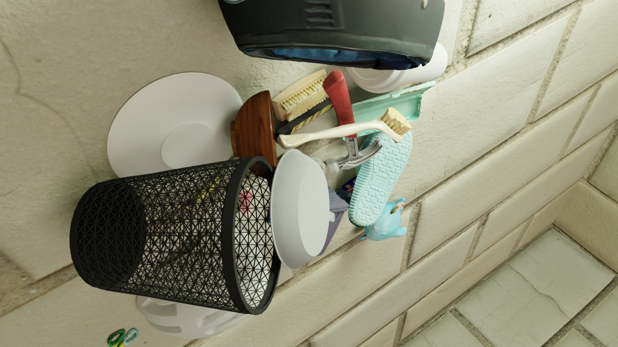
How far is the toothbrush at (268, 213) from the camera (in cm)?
94.3
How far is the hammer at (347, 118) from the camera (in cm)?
85.8
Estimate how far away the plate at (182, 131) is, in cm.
70.4
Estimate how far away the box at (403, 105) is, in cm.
91.5
